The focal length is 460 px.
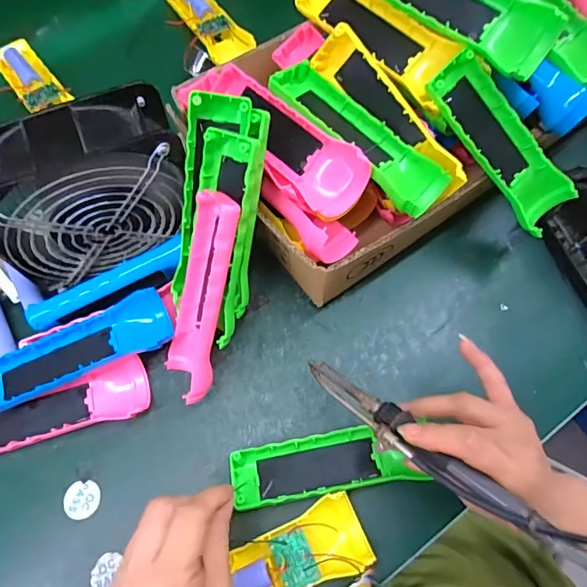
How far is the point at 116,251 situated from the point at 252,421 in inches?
7.04

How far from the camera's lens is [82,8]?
2.502 ft

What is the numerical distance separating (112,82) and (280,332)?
0.412m

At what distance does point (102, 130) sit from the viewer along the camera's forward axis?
0.984 feet

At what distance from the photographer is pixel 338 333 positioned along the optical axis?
401 mm

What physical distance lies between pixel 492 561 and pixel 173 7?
2.199ft

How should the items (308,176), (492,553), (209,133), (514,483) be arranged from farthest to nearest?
1. (492,553)
2. (308,176)
3. (209,133)
4. (514,483)

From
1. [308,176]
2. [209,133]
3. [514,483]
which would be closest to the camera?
[514,483]

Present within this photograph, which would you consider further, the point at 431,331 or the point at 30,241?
the point at 431,331

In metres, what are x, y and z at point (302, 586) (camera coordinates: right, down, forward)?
(0.006, 0.197, 0.308)

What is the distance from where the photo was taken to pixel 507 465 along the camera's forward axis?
0.269m

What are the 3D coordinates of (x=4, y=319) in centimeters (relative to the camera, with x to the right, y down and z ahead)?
(-25.1, 2.3, 39.6)

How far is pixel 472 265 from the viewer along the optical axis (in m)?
0.433

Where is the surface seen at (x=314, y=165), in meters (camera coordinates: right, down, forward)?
(0.016, -0.098, 0.351)

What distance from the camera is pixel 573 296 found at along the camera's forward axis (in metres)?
0.413

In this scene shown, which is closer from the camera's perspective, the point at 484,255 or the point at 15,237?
the point at 15,237

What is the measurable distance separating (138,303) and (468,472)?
0.272 meters

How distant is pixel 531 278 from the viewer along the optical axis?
0.423 metres

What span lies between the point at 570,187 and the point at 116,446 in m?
0.427

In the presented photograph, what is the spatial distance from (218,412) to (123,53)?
468 millimetres

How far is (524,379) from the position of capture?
0.385 metres

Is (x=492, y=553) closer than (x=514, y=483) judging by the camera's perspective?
No

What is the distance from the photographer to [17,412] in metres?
0.367
